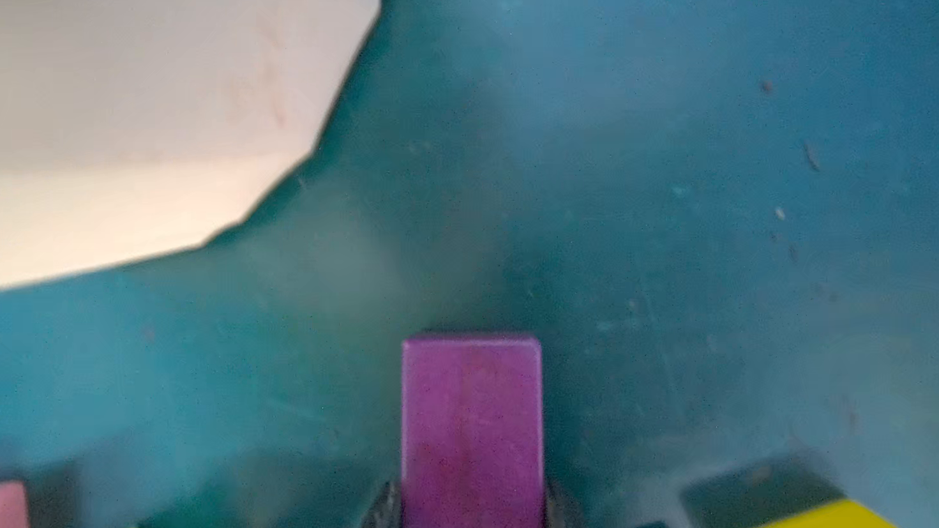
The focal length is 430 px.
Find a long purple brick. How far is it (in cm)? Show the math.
Pixel: (472, 378)
Opposite edges: (403, 501), (544, 501)
Span in pixels = 544 − 403 = 141 px
Actual span ≈ 2.7 cm
Depth = focal length × actual span ÷ span in pixels = 430 × 2.7 ÷ 141 = 8.2 cm
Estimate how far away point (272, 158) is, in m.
0.093
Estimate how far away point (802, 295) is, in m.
0.092
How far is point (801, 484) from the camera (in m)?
0.089
